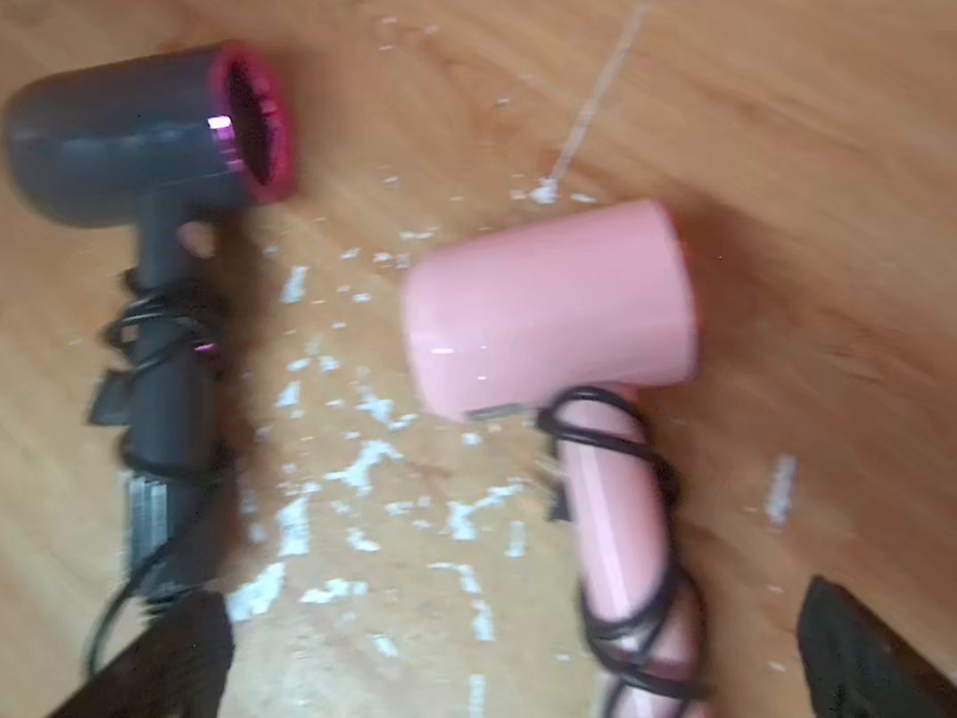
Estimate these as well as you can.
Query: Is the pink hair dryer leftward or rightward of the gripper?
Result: Right
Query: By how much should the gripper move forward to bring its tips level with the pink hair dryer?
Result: 5 inches
